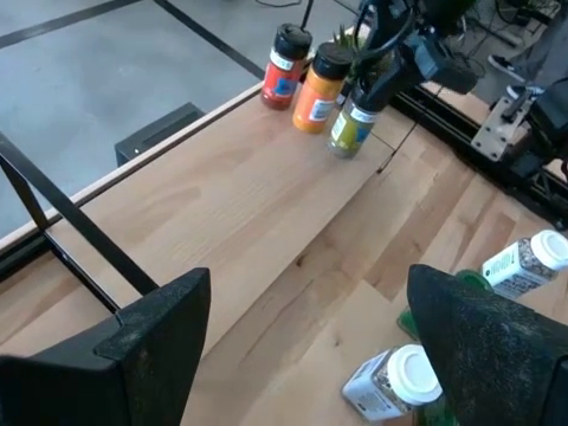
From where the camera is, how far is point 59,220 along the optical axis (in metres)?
0.369

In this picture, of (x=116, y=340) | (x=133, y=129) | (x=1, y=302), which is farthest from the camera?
(x=133, y=129)

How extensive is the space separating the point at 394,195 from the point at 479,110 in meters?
0.303

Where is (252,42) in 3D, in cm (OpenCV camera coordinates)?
(-16.8, -90.7, 202.8)

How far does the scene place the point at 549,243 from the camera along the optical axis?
0.441 meters

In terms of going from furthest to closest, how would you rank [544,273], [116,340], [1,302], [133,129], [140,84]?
[140,84], [133,129], [544,273], [1,302], [116,340]

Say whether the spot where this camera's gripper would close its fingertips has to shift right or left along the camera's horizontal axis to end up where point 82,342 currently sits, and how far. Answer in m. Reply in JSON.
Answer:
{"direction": "left", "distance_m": 0.040}

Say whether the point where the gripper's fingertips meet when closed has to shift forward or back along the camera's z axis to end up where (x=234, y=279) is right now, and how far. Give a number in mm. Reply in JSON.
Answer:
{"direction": "forward", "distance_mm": 273}

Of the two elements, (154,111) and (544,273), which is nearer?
(544,273)

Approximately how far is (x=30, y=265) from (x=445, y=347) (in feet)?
1.381

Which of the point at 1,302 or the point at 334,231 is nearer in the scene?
the point at 1,302

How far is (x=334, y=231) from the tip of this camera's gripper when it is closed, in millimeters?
399

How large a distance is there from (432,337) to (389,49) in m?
0.389

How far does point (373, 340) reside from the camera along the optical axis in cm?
43.4

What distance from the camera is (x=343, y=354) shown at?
0.417 metres

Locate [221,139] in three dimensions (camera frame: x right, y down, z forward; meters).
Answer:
(-0.078, -0.093, 0.480)

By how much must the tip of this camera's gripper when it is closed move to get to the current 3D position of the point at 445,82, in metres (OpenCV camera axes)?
(0.134, -0.134, 0.228)

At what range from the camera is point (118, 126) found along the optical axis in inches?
59.42

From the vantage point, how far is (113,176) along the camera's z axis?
450 mm

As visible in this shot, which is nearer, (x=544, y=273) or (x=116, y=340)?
(x=116, y=340)

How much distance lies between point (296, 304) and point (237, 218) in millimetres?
118

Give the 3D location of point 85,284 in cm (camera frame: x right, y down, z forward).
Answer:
(-20.6, 7.4, 38.7)

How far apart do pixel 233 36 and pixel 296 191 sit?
1816 mm

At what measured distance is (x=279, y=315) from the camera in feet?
1.389

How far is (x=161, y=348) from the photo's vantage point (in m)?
0.071

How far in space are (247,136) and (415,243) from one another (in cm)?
26.7

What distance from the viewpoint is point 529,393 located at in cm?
6.3
